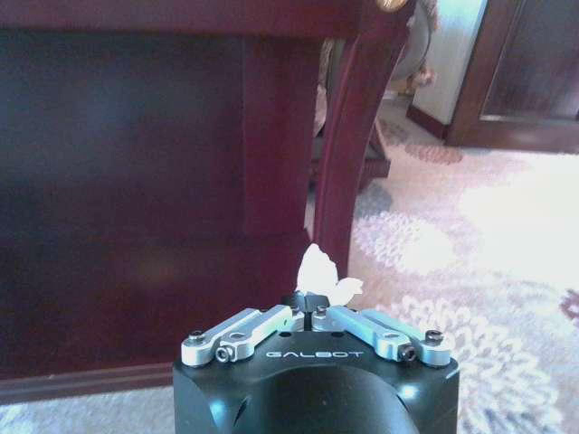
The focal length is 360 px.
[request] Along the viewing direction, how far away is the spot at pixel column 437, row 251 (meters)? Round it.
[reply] Approx. 1.17 meters
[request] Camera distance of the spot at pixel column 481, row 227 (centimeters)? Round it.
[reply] Approx. 132 centimeters
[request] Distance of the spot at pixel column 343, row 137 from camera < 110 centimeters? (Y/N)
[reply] Y
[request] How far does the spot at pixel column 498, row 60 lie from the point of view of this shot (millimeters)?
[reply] Approx. 1765 millimeters
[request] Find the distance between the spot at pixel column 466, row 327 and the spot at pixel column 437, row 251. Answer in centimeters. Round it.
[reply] Approx. 32 centimeters
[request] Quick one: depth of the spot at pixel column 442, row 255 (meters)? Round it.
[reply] Approx. 1.16 meters
